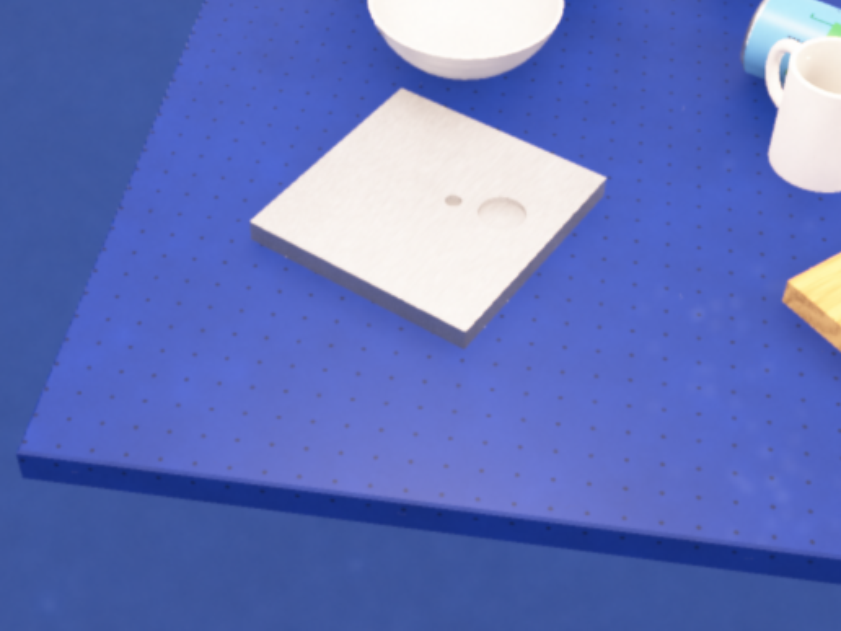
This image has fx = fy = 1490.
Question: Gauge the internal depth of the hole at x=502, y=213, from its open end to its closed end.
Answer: 0.2 inches

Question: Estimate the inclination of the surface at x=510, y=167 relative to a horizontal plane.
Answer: 0°

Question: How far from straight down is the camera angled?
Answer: 43°

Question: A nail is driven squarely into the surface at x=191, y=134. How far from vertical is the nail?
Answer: 0°

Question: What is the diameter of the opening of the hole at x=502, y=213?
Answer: 1.4 inches

